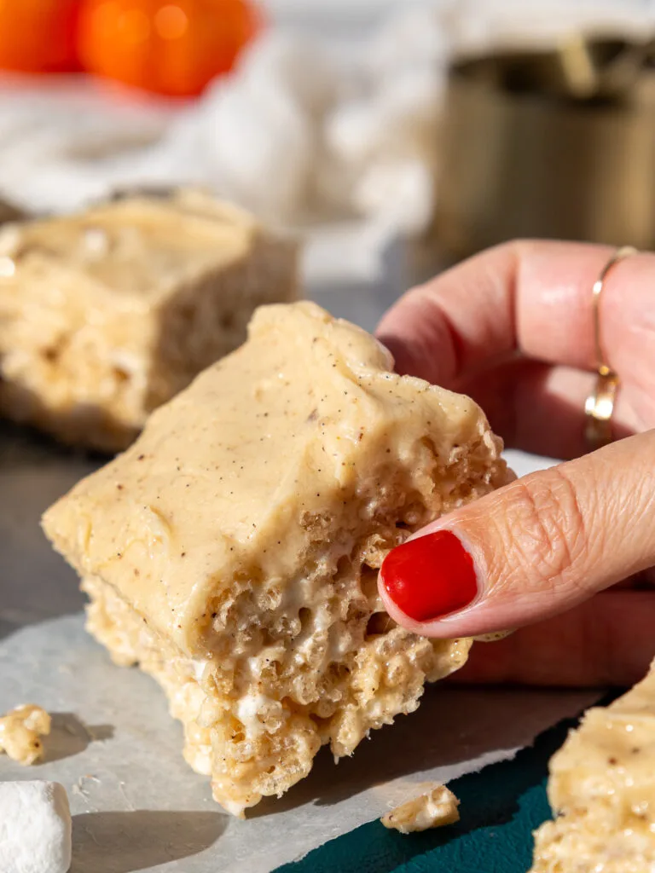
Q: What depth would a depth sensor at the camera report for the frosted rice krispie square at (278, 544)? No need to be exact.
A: 0.25 meters
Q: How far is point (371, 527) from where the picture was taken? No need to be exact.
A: 0.26 meters
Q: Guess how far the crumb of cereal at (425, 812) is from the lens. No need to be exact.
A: 0.25 meters
